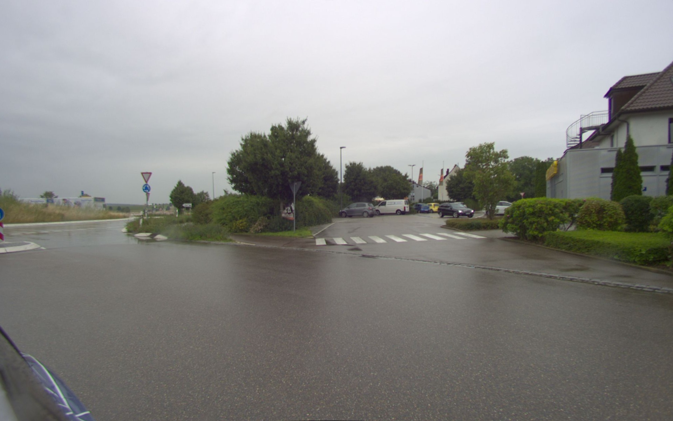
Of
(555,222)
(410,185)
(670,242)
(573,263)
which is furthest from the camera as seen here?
(410,185)

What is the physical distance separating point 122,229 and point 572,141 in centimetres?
3418

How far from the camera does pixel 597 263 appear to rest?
357 inches

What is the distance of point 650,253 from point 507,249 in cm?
339

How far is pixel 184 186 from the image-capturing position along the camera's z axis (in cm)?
7107

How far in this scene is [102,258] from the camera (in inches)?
444

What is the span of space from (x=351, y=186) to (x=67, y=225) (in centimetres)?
2980

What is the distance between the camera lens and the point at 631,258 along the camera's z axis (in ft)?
26.7

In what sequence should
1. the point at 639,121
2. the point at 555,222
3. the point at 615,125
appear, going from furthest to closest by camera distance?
the point at 615,125 → the point at 639,121 → the point at 555,222

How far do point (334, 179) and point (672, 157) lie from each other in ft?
99.4

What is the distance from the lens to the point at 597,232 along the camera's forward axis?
1033 cm

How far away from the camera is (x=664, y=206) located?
395 inches

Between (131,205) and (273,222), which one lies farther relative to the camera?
(131,205)

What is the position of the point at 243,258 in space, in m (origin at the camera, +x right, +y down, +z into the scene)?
(-2.71, 1.47, 10.73)

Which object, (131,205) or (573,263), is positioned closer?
(573,263)

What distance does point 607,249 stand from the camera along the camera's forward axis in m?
8.81

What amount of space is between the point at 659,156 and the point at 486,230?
31.1 feet

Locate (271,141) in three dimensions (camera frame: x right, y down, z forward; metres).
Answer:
(-3.31, -3.64, 19.39)

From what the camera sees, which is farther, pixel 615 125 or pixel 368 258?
pixel 615 125

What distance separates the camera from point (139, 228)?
22.9 metres

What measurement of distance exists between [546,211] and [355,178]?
3439cm

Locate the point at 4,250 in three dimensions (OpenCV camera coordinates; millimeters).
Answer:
(-12566, 1527, 13435)

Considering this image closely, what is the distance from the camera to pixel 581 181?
18699 millimetres
